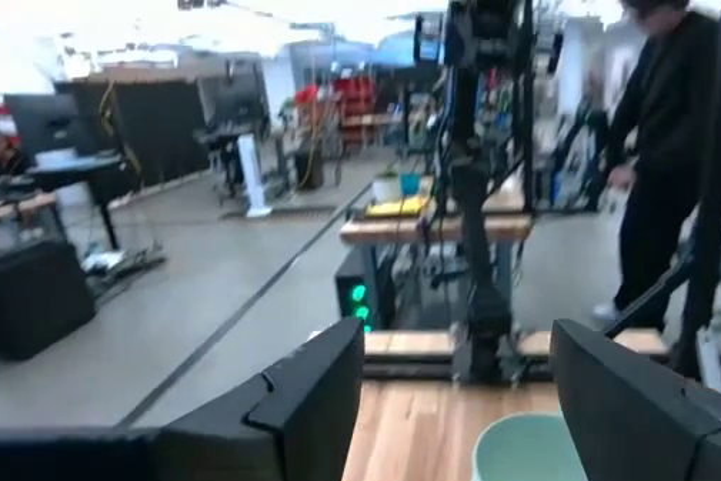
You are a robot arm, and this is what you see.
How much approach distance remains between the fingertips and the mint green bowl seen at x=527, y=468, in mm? 263 millimeters
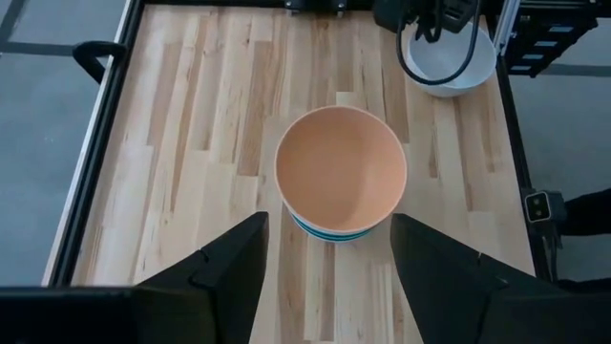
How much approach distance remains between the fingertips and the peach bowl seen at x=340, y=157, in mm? 279 millimeters
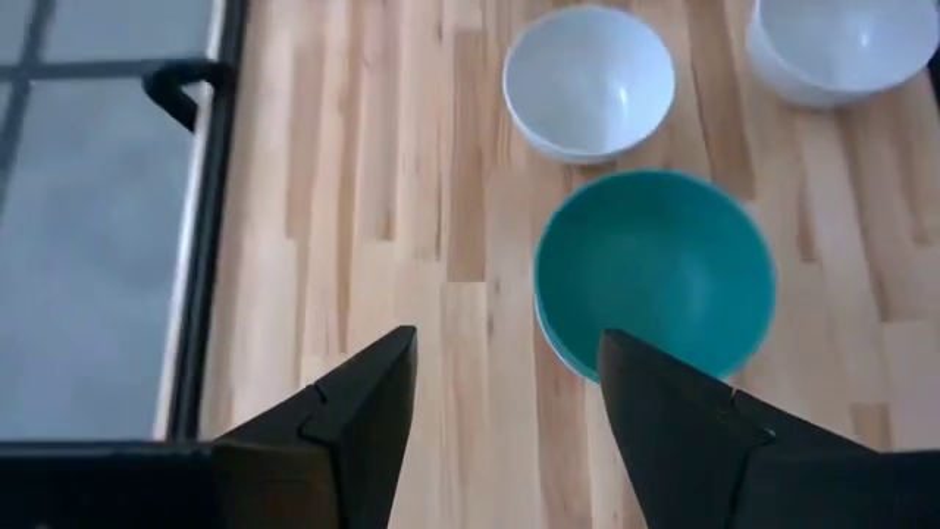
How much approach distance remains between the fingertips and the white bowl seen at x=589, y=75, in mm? 419 millimeters
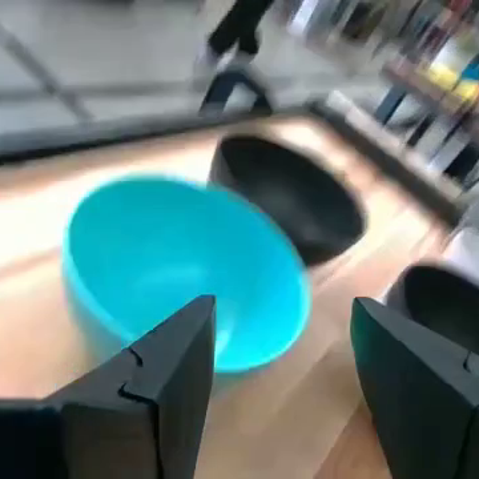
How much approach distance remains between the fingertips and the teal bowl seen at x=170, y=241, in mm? 204 millimeters
